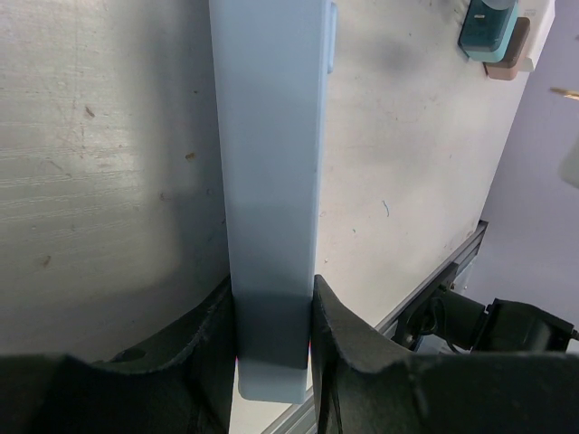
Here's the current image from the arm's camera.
Estimate the distance from the camera to the point at (64, 215). Report lengths in mm. Reply in plain English.
=> Roughly 90 mm from the viewpoint.
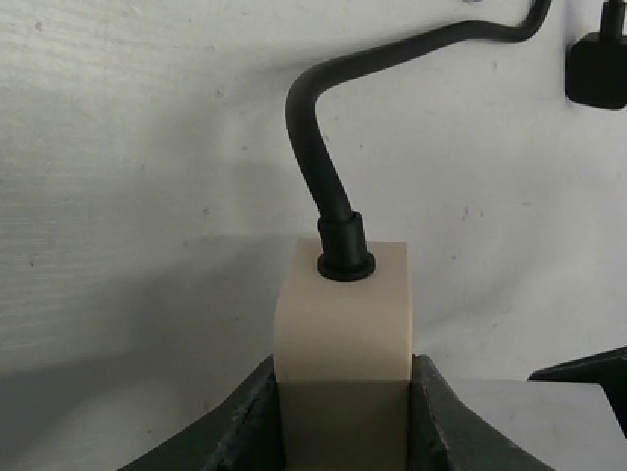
Estimate the distance from the camera to the point at (503, 415). Report lengths in mm. Reply in plain English.
=> Roughly 153 mm from the viewpoint.
